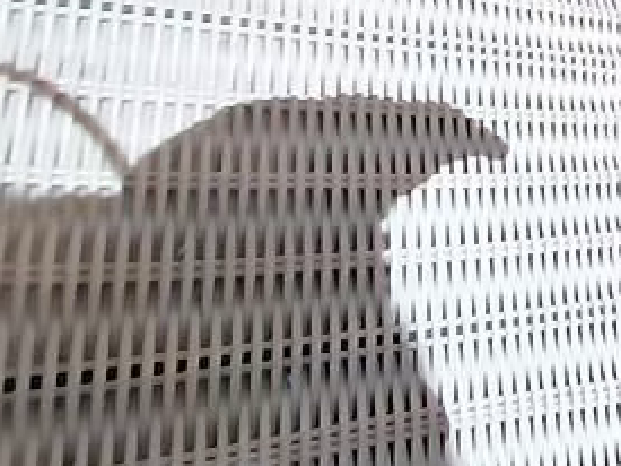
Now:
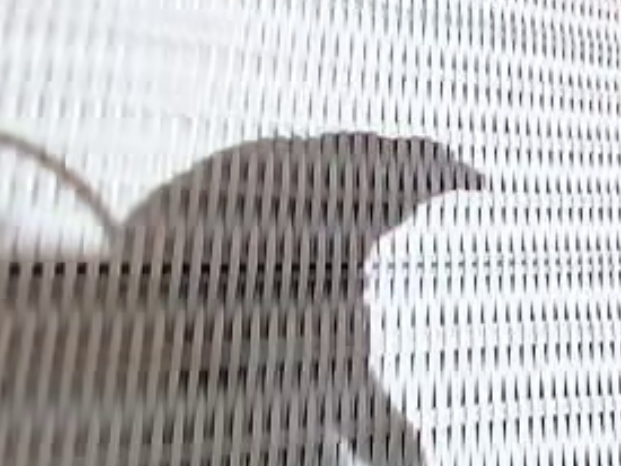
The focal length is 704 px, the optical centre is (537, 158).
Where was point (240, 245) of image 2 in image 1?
[138, 343]
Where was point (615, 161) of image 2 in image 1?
[594, 195]
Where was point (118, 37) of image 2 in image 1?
out of view
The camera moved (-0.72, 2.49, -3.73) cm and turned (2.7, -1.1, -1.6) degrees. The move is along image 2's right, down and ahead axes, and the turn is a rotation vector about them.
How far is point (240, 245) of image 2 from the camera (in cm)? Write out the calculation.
In image 1: (138, 343)
Lens distortion: small
Corrected for the turn = (138, 343) rotated by (-2.7, 1.1, 1.6) degrees = (145, 366)
Shift in y = 366 - 245 = 121 px
Pixels from centre = 366 - 158 = 208 px
Depth = (focal length * move down - pixels from centre * move ahead) / shift = (704 * 2.49 - 208 * (-3.73)) / 121 = (1752.96 - (-775.84)) / 121 = 2528.8 / 121 = 20.9 cm
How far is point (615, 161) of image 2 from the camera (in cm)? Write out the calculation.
In image 1: (594, 195)
Lens distortion: small
Corrected for the turn = (594, 195) rotated by (-2.7, 1.1, 1.6) degrees = (606, 230)
Shift in y = 230 - 161 = 69 px
Pixels from centre = 230 - 158 = 72 px
Depth = (focal length * move down - pixels from centre * move ahead) / shift = (704 * 2.49 - 72 * (-3.73)) / 69 = (1752.96 - (-268.56)) / 69 = 2021.52 / 69 = 29.3 cm
